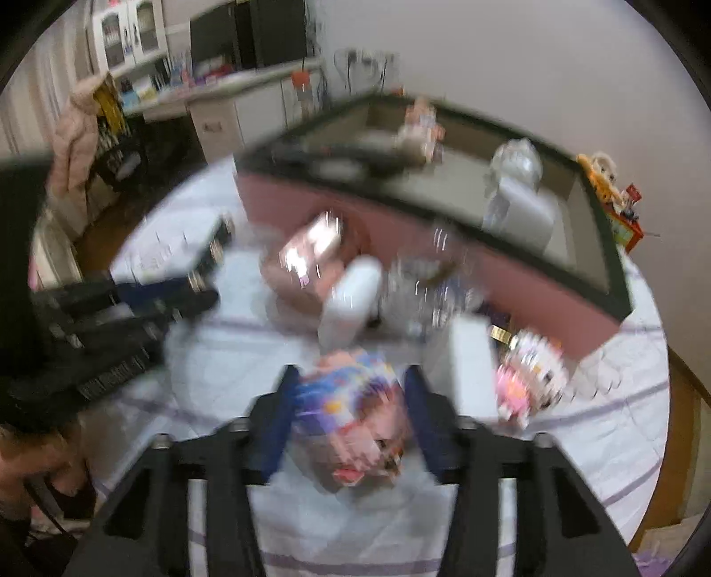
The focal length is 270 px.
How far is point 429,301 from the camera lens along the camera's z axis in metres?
0.13

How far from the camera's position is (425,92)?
0.83m

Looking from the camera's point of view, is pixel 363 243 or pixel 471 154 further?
pixel 471 154

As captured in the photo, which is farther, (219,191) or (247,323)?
(219,191)

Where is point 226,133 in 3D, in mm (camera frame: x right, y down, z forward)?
(-466, -645, 812)

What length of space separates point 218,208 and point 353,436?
22.3 cm

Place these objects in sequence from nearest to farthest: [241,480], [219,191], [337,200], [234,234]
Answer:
[241,480] → [337,200] → [234,234] → [219,191]

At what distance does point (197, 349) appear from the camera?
0.480 feet

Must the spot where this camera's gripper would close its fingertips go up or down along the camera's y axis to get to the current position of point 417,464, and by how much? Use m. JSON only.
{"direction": "down", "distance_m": 0.041}

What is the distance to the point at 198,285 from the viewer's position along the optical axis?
0.543 feet

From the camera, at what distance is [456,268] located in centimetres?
12.2

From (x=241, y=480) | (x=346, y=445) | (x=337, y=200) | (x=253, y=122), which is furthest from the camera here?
(x=253, y=122)

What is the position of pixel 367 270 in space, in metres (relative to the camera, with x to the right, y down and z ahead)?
(0.009, -0.016, 0.134)

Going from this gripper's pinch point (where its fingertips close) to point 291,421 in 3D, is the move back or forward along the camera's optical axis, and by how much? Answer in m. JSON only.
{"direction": "back", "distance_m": 0.036}

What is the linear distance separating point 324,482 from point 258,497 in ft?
0.11

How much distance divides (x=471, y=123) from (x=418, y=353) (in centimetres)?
28.2

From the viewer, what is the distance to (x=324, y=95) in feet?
3.33

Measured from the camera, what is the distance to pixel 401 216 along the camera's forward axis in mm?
139

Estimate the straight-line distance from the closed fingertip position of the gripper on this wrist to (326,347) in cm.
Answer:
2.6

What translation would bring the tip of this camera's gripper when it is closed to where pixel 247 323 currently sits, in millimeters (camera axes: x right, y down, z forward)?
(-63, -25, 28)

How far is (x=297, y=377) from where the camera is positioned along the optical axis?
10.8 cm

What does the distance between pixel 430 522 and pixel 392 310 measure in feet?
0.36

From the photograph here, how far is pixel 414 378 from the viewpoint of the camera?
0.343 ft

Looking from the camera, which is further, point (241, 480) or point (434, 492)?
point (434, 492)

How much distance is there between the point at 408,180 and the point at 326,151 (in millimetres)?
107

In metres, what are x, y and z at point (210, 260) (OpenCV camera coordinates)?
(-0.101, -0.032, 0.178)

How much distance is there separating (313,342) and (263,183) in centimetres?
11.4
